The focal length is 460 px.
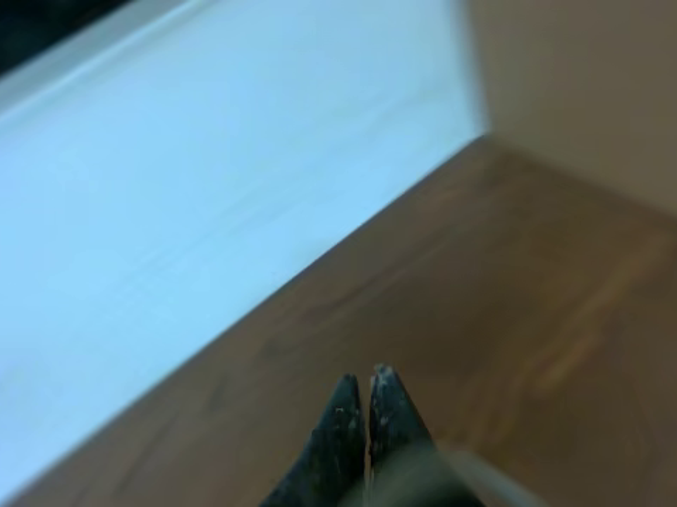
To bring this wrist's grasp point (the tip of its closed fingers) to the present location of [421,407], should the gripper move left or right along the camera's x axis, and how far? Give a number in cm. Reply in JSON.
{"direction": "right", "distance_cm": 8.4}

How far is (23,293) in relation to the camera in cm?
48.4

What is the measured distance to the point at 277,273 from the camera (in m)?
0.650

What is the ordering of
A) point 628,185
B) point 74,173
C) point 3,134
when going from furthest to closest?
1. point 628,185
2. point 74,173
3. point 3,134

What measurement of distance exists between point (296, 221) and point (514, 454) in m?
0.379

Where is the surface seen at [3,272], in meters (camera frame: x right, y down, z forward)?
(-0.333, 0.019, 0.464)

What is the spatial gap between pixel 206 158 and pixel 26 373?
317 millimetres

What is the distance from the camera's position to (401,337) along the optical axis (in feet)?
1.779

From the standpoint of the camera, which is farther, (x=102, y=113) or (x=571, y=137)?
(x=571, y=137)

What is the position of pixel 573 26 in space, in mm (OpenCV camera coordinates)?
(239, -232, 453)

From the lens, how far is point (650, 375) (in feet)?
1.371

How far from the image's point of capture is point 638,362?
42.9 cm

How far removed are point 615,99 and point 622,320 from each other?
23.3 cm

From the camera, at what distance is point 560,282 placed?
0.513m

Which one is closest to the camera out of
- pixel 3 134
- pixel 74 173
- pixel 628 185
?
pixel 3 134

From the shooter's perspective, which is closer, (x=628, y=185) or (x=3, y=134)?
(x=3, y=134)

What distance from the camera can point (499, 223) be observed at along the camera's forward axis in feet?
1.967

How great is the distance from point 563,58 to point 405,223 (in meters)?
0.285

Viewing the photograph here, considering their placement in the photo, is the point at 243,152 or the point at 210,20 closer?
the point at 210,20

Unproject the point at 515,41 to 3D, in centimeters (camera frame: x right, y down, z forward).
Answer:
(20.9, -25.1, 52.9)

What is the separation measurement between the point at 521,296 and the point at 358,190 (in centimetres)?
26.7

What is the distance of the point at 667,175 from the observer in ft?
1.567

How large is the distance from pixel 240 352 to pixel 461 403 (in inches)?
11.74

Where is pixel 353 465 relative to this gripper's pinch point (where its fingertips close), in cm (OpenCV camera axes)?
(-0.1, -0.4, -2.9)

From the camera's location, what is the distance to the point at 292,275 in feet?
2.184

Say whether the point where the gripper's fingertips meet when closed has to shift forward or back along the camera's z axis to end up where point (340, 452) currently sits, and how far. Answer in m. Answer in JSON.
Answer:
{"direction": "back", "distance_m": 0.032}

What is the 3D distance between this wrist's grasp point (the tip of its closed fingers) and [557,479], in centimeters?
38.9
